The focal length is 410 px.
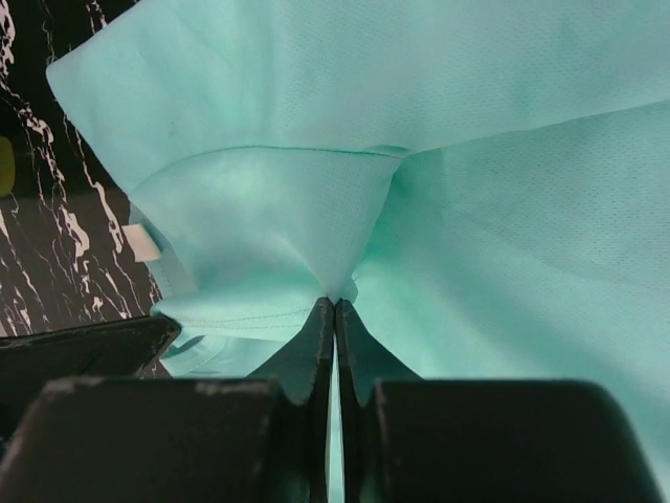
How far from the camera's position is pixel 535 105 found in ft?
0.455

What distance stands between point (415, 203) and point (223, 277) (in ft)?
0.367

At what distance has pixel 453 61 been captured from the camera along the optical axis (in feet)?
0.458

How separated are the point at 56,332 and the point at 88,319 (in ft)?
0.636

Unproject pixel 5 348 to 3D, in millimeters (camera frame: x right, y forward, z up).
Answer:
(-148, 181, -41)

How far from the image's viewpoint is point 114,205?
28.5 cm

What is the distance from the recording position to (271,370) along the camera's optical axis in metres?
0.084

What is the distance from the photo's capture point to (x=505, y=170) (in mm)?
154

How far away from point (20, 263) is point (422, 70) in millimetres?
428

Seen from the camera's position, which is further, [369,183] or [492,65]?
[369,183]

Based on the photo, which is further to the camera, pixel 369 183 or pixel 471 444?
pixel 369 183

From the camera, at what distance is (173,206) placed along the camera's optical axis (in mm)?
226

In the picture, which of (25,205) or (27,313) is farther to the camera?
(27,313)

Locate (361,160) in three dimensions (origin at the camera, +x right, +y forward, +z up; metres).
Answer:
(0.009, 0.164, 0.038)

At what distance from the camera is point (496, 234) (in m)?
0.163

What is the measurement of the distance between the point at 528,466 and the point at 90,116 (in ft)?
0.858

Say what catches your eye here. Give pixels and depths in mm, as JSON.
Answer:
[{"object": "teal cloth", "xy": [333, 252], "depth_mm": 169}]

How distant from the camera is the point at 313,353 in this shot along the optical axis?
9.4 cm
